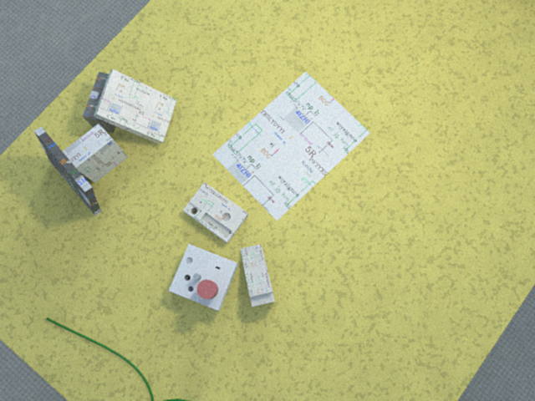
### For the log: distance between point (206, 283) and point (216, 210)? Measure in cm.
about 17.6 centimeters

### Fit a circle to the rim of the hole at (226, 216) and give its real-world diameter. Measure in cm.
about 1.8 centimeters

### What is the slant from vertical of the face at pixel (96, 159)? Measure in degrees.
about 0°

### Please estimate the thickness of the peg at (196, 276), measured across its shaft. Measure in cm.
about 1.2 centimeters

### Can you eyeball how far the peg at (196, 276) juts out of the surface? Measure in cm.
about 3.1 centimeters

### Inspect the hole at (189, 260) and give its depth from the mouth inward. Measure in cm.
about 0.7 centimeters

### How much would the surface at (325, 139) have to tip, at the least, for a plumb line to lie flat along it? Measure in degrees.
about 90°

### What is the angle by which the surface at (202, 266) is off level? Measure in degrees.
about 0°

